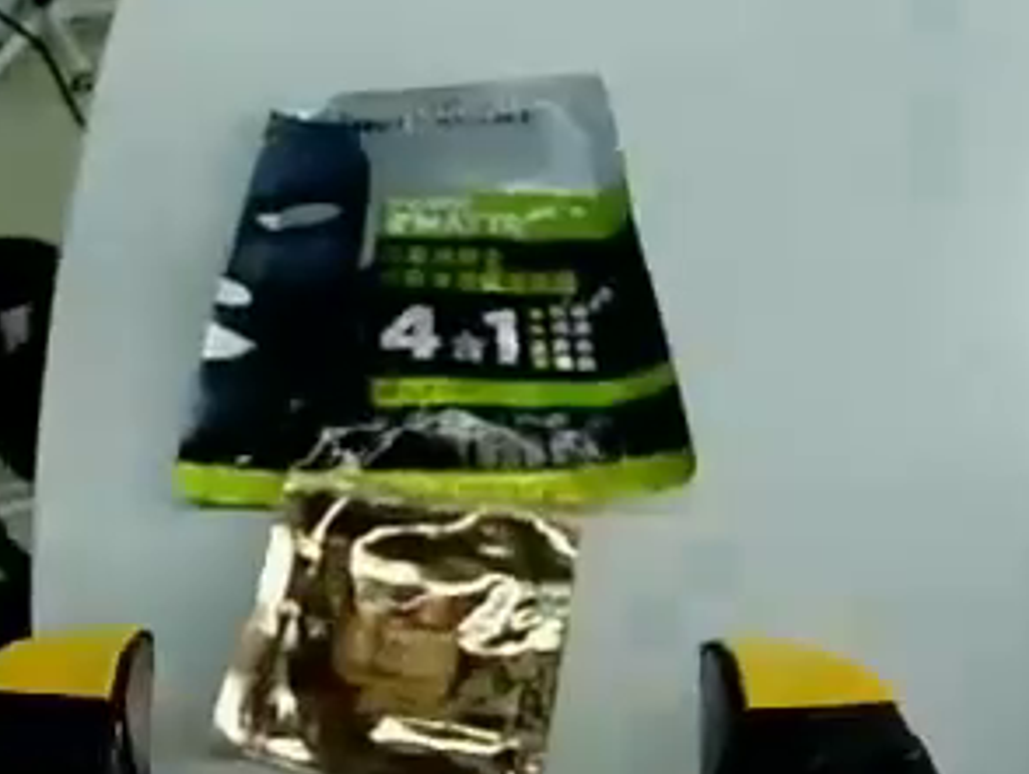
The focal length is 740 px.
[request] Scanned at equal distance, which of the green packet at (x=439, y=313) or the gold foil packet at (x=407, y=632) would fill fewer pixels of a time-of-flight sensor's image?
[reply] The gold foil packet
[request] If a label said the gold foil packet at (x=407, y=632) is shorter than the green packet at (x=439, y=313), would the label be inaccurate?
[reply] No
